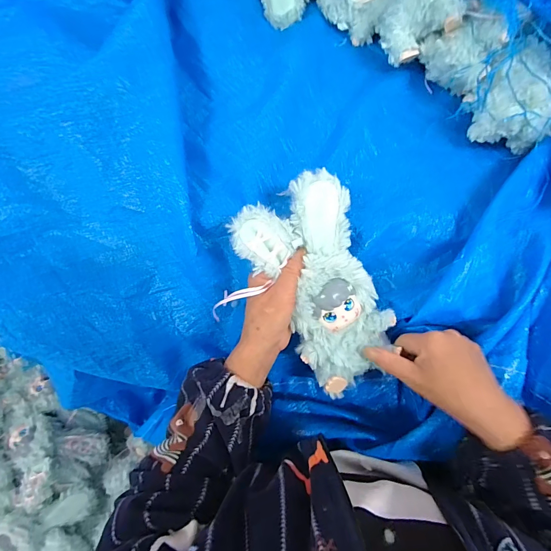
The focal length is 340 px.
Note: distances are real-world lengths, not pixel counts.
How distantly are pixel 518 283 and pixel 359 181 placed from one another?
0.699ft

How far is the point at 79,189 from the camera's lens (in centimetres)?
38.2

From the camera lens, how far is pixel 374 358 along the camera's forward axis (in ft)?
1.165

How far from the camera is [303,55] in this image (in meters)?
0.494

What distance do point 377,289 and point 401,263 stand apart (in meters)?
0.044

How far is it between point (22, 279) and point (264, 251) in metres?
0.249

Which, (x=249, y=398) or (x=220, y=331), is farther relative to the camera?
(x=220, y=331)

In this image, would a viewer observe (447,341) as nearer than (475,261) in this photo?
Yes

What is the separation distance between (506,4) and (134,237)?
0.484 meters

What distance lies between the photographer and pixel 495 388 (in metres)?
0.311

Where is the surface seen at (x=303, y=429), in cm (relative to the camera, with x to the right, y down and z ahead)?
(3.3, 17.9, 39.4)

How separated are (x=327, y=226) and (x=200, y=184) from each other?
17.8 centimetres

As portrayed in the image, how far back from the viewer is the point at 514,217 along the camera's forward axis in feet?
1.259

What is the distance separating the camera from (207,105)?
46.5 cm

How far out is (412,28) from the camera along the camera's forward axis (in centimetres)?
43.1

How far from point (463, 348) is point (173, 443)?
29.0 centimetres

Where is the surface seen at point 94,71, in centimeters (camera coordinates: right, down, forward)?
(-19.9, -22.6, 37.6)

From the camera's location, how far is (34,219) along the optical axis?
0.360 m

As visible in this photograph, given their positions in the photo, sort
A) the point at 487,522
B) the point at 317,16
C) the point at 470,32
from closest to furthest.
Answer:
the point at 487,522, the point at 470,32, the point at 317,16

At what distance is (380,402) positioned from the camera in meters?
0.441

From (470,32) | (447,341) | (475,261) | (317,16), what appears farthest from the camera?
(317,16)

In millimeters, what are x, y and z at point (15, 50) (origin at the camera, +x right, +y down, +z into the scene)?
(-303, -263, 398)

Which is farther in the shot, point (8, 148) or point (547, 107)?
point (547, 107)
